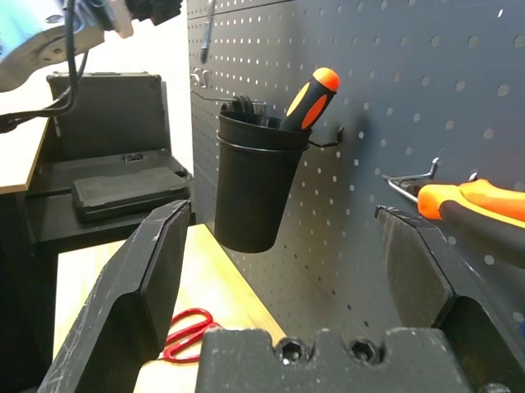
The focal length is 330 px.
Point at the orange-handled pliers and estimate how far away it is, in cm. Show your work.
Location: (183, 339)
Opposite edges: (170, 362), (204, 309)
Apparent span = sqrt((204 - 170)**2 + (362 - 309)**2) = 63 px
Physical span ~ 8.9 cm
Distance from the camera = focal length * physical span / apparent span = 330 * 8.9 / 63 = 46.6 cm
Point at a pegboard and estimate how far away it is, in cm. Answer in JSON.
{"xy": [429, 69], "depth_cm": 21.2}
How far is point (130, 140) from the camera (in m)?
1.46
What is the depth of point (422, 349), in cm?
6.1
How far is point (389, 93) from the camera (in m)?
0.24
